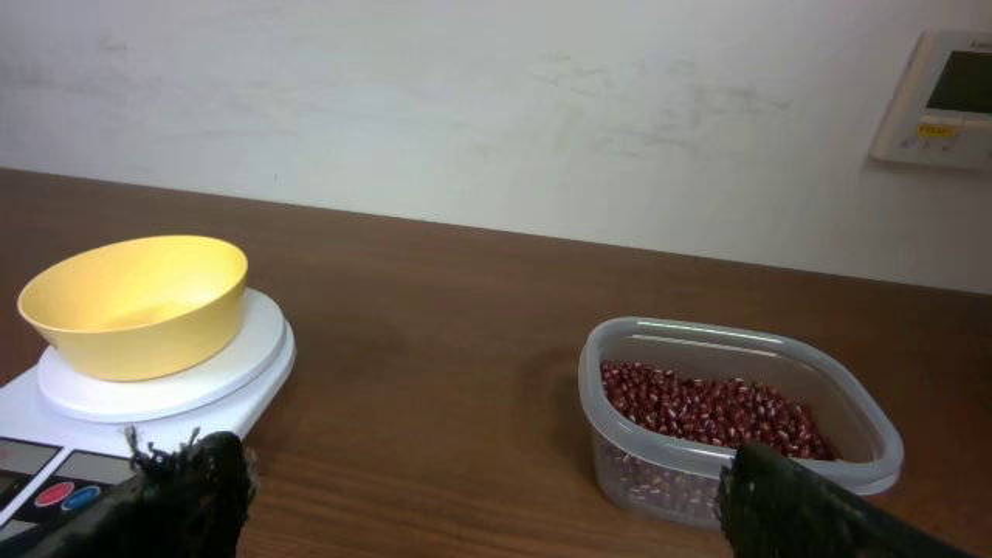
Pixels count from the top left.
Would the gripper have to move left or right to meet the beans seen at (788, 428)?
Right
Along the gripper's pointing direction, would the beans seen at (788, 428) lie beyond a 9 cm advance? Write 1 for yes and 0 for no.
1
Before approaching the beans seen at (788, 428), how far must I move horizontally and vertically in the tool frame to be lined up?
17.6 cm to the right and 13.4 cm down
